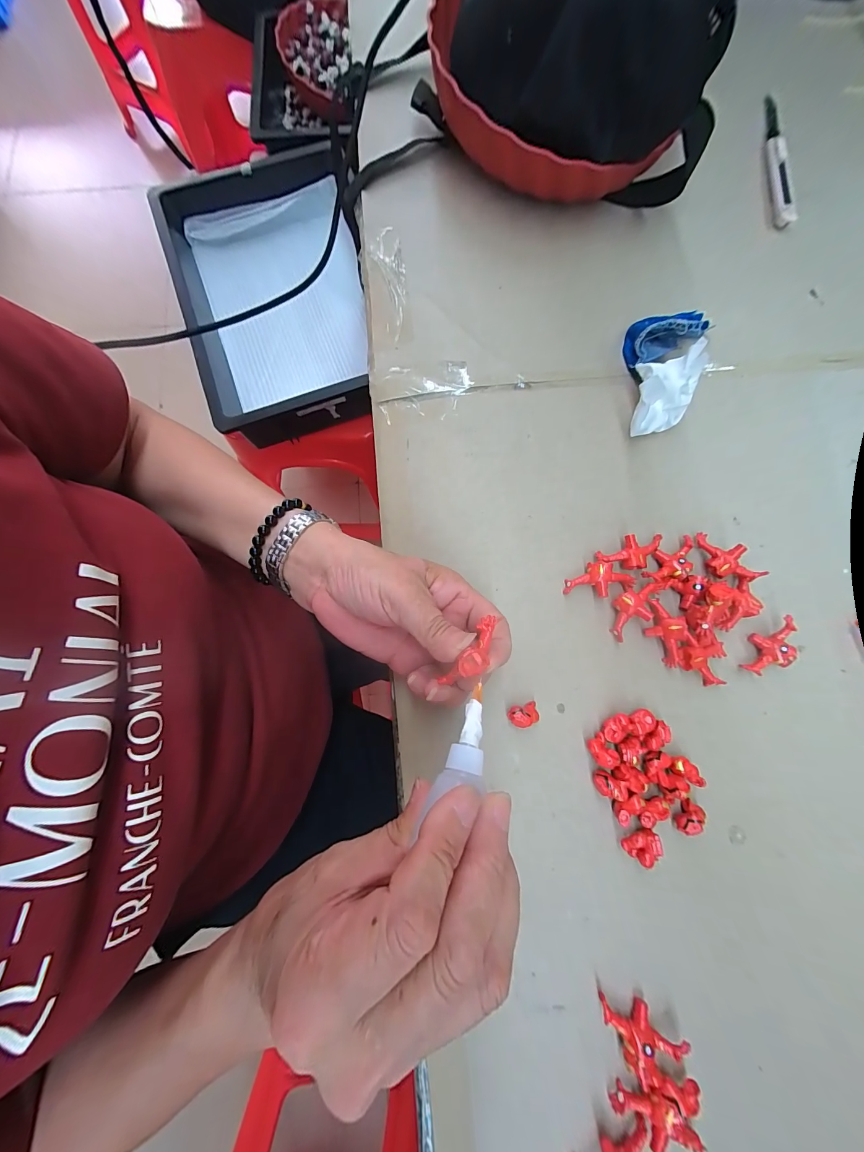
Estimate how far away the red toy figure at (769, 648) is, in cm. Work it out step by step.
Edges: (785, 615), (785, 668)
True size ~ 3.7 cm
Size in pixels = 668 - 615 = 53 px
Focal length ~ 360 px
Distance from the camera = focal length * true size / size in pixels = 360 * 3.7 / 53 = 25.1 cm
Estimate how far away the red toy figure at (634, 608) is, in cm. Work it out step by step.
Edges: (648, 585), (617, 641)
True size ~ 4.6 cm
Size in pixels = sqrt((648 - 617)**2 + (641 - 585)**2) = 64 px
Distance from the camera = focal length * true size / size in pixels = 360 * 4.6 / 64 = 25.9 cm
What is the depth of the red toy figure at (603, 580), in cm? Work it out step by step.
Edges: (565, 580), (634, 585)
True size ~ 5.0 cm
Size in pixels = sqrt((634 - 565)**2 + (585 - 580)**2) = 69 px
Distance from the camera = focal length * true size / size in pixels = 360 * 5.0 / 69 = 26.1 cm
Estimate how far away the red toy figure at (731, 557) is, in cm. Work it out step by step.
Edges: (696, 534), (768, 573)
True size ~ 6.0 cm
Size in pixels = sqrt((768 - 696)**2 + (573 - 534)**2) = 82 px
Distance from the camera = focal length * true size / size in pixels = 360 * 6.0 / 82 = 26.3 cm
